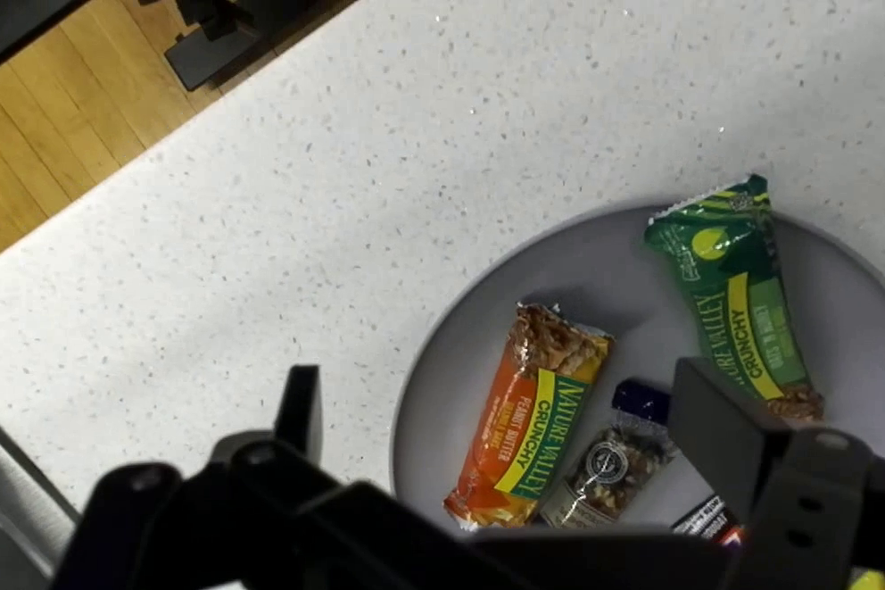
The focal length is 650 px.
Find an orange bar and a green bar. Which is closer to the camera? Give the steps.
Orange bar: pixel (510, 428), depth ≈ 31.4 cm
Green bar: pixel (725, 277), depth ≈ 27.9 cm
Compare the depths: 27.9 < 31.4
Answer: green bar
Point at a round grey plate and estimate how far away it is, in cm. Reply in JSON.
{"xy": [430, 393], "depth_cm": 33.0}
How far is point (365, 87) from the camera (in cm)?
29.8
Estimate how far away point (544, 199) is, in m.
0.308
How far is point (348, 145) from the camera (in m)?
0.306
